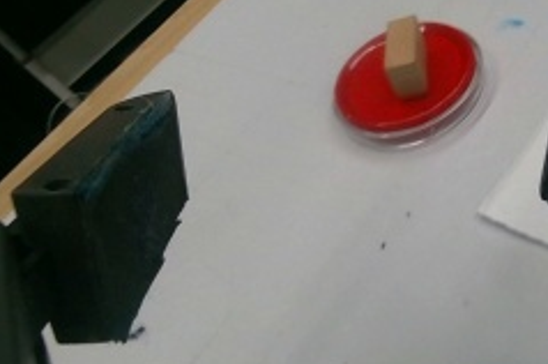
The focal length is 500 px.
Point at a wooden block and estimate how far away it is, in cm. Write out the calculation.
Position in the image: (404, 54)
Opposite edges: (405, 17), (405, 97)
Size in pixels = 97 - 17 = 80 px
Physical size: about 4.0 cm
Distance = focal length * physical size / size in pixels = 500 * 4.0 / 80 = 25.0 cm
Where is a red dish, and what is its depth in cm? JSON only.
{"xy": [367, 88], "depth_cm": 26.6}
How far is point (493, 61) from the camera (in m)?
0.259
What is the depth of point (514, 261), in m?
0.190
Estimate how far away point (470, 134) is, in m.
0.236
